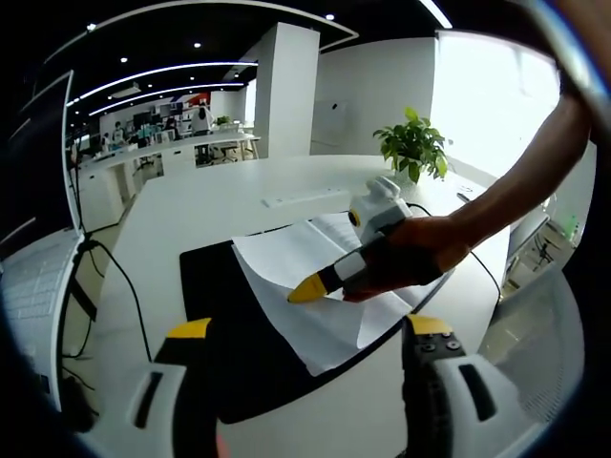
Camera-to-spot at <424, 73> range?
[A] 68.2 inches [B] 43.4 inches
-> [A]
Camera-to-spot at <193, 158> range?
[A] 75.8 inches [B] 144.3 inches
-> [A]
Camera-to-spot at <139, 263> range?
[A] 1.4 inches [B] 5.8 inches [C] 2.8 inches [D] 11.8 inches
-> [D]
